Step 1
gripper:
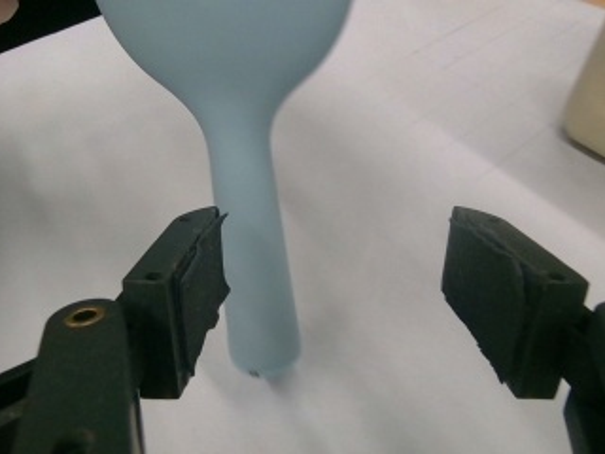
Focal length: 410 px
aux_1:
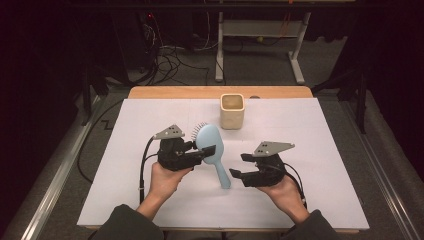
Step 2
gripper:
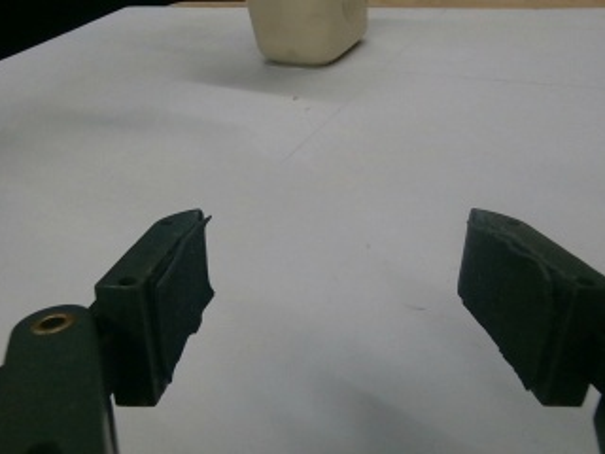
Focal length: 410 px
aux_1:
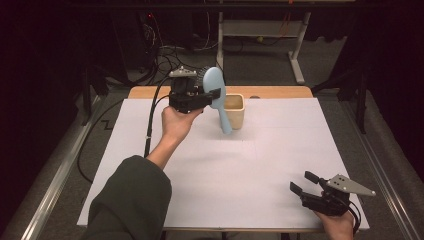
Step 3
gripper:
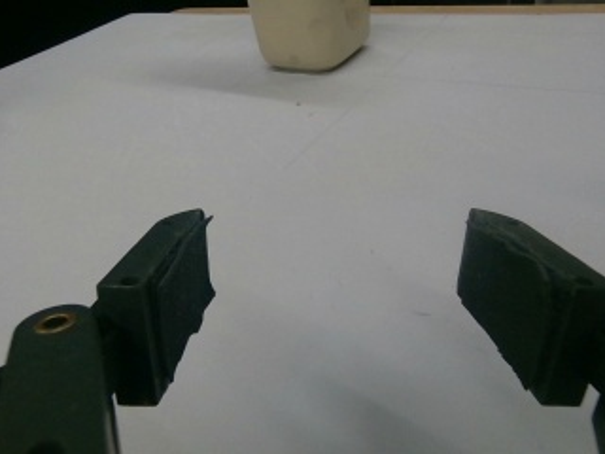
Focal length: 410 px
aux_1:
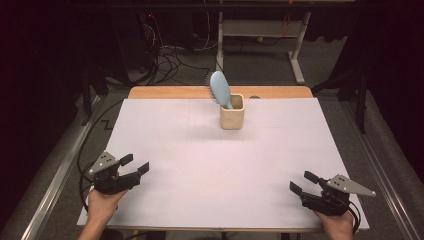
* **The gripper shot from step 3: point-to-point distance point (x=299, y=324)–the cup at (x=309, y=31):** 24.2 centimetres
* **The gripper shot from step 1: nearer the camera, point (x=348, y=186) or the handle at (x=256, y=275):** The handle at (x=256, y=275)
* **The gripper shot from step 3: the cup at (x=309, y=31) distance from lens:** 31.2 centimetres
